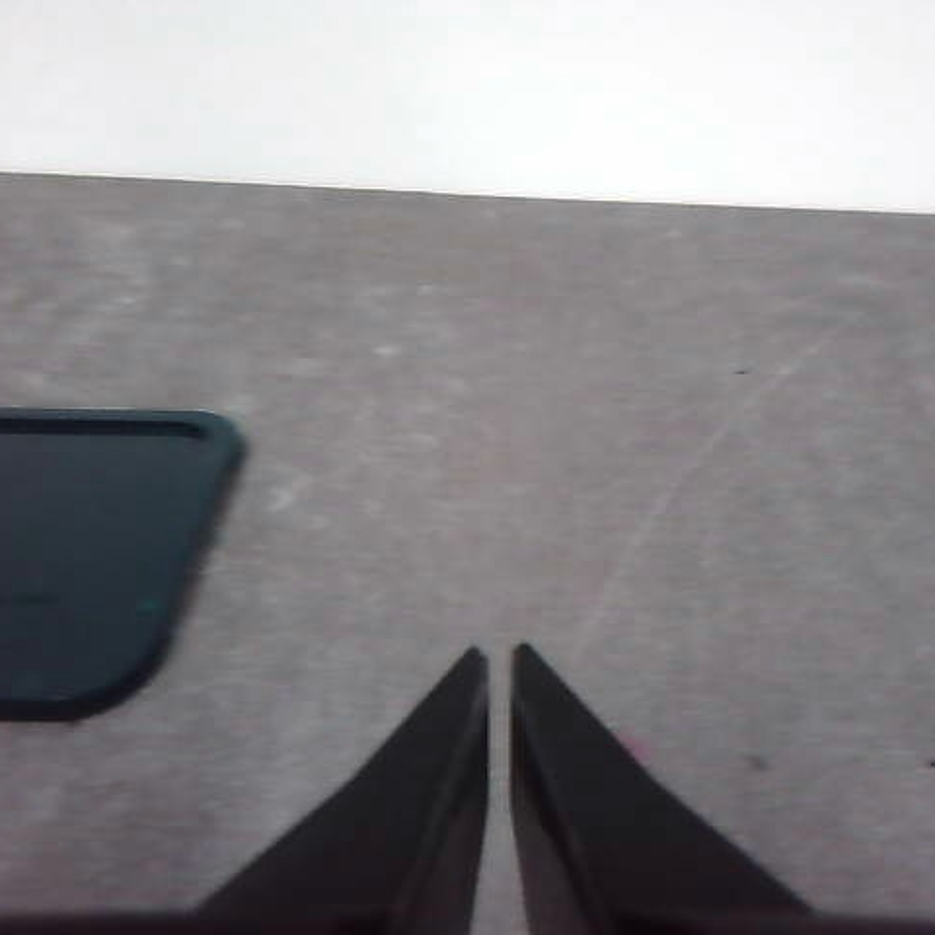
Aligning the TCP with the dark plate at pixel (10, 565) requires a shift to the left.
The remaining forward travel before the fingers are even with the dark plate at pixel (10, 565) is 6.5 inches.
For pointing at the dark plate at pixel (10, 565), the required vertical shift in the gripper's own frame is down.
